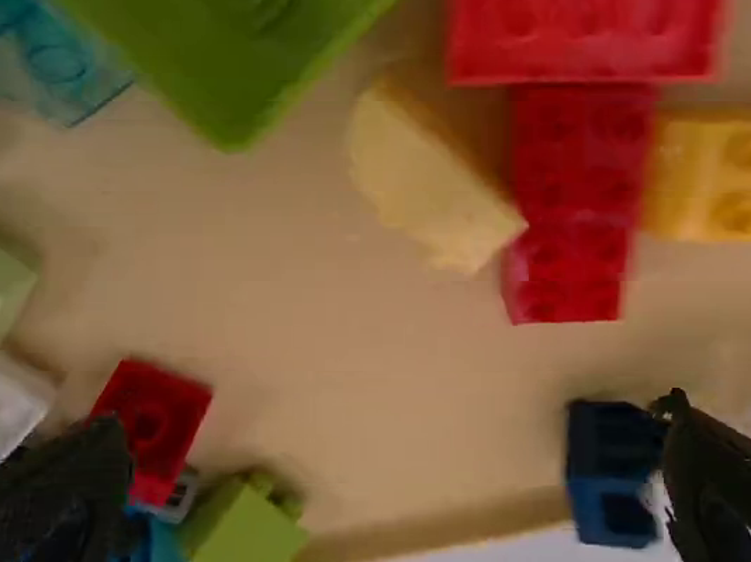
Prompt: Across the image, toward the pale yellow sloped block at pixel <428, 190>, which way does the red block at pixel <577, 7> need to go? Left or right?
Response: left

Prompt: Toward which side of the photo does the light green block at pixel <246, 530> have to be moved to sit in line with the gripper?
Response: right

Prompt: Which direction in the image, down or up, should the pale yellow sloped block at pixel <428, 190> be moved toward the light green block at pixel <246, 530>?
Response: down

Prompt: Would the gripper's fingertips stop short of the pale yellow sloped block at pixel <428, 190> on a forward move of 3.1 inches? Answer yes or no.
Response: no

